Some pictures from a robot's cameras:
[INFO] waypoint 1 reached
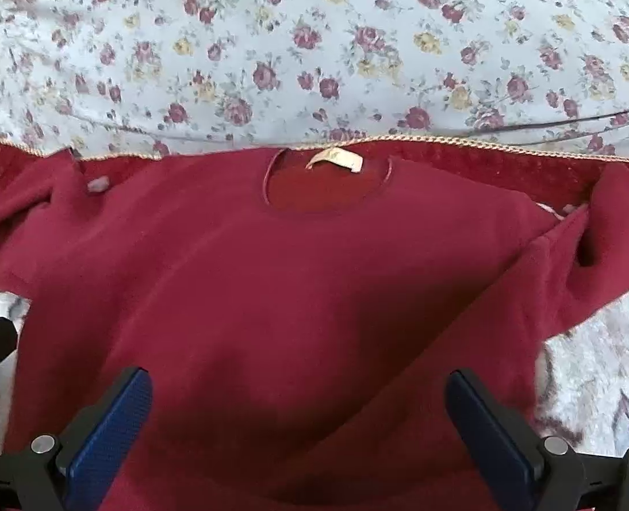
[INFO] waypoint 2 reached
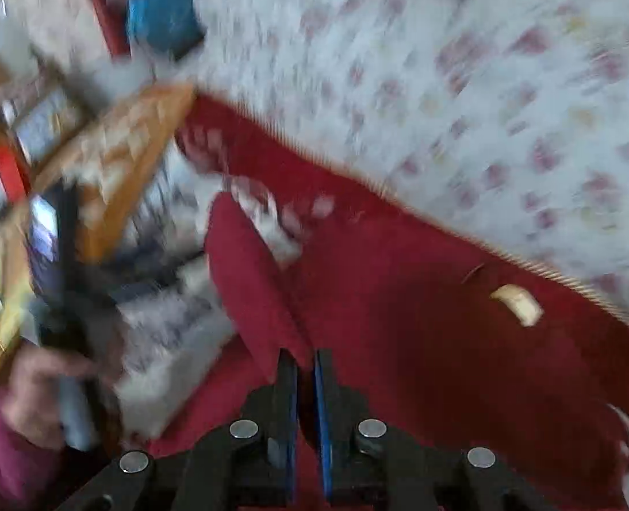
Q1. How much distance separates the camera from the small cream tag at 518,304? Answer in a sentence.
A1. Seen from the camera, the small cream tag at 518,304 lies at a depth of 284 millimeters.

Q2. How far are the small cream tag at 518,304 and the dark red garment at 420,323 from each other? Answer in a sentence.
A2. The real-world distance between the small cream tag at 518,304 and the dark red garment at 420,323 is approximately 96 millimeters.

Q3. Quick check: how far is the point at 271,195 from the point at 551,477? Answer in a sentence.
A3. The segment joining the point at 271,195 and the point at 551,477 has a length of 488 millimeters.

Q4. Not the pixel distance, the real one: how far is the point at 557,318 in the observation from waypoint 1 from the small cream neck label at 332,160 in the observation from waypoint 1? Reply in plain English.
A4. Straight-line distance, the point at 557,318 in the observation from waypoint 1 to the small cream neck label at 332,160 in the observation from waypoint 1: 214 millimeters.

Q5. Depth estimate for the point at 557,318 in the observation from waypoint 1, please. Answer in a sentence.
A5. In camera coordinates, the point at 557,318 in the observation from waypoint 1 has a depth of 154 millimeters.

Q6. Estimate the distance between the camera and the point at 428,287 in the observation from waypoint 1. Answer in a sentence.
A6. The distance from the camera to the point at 428,287 in the observation from waypoint 1 comes out to 188 millimeters.

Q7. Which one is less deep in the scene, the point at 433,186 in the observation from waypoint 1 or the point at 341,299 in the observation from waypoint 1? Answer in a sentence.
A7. In the comparison between the point at 433,186 in the observation from waypoint 1 and the point at 341,299 in the observation from waypoint 1, the closer to the camera is the point at 341,299 in the observation from waypoint 1.

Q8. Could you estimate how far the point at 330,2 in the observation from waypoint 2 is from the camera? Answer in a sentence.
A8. The point at 330,2 in the observation from waypoint 2 lies at roughly 410 millimeters from the camera.

